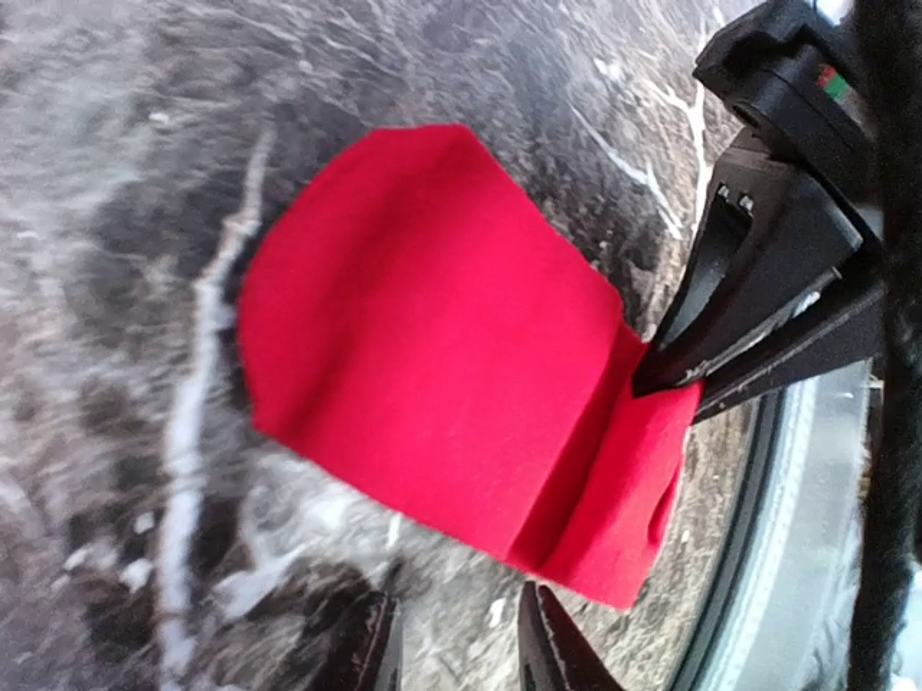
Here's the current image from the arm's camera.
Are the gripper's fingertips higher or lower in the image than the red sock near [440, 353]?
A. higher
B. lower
B.
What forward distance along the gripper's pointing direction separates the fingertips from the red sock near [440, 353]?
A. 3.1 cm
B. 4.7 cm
A.
